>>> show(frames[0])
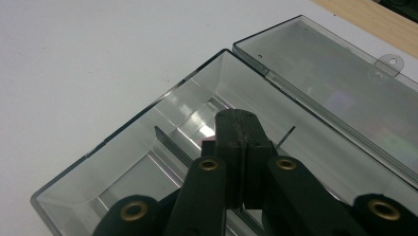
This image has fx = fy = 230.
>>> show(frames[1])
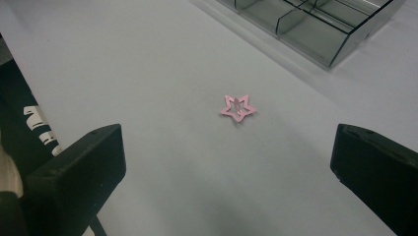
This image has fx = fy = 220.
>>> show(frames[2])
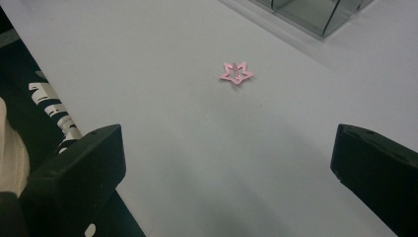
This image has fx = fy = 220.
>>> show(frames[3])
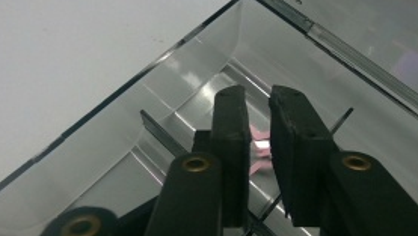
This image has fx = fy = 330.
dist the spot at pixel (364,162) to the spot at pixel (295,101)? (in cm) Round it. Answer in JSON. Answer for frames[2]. {"result_cm": 10}
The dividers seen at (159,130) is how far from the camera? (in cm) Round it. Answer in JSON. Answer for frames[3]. {"result_cm": 13}
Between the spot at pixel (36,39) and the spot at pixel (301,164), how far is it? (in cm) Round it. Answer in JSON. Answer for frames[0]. {"result_cm": 22}
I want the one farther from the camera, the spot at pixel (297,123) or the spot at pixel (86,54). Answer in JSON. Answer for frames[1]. {"result": "spot at pixel (86,54)"}
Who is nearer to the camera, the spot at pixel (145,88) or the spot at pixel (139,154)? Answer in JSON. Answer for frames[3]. {"result": "spot at pixel (145,88)"}
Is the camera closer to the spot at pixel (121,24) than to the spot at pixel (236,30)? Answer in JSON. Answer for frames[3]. {"result": false}
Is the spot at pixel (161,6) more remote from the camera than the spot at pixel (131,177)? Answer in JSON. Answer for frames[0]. {"result": true}
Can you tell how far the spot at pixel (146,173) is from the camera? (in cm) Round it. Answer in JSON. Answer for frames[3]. {"result_cm": 14}
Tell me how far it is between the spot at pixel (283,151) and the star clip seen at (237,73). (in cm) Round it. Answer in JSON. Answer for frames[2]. {"result_cm": 8}
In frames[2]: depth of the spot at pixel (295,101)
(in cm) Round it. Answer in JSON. {"result_cm": 17}
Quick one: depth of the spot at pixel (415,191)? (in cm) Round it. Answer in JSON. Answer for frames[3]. {"result_cm": 14}
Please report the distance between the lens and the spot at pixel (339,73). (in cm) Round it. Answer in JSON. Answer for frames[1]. {"result_cm": 19}
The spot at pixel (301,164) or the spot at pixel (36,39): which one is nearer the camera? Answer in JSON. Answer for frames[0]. {"result": "spot at pixel (301,164)"}
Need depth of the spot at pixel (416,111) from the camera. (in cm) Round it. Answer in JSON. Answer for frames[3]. {"result_cm": 11}
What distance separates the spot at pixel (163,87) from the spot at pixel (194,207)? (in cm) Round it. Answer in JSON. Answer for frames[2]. {"result_cm": 10}
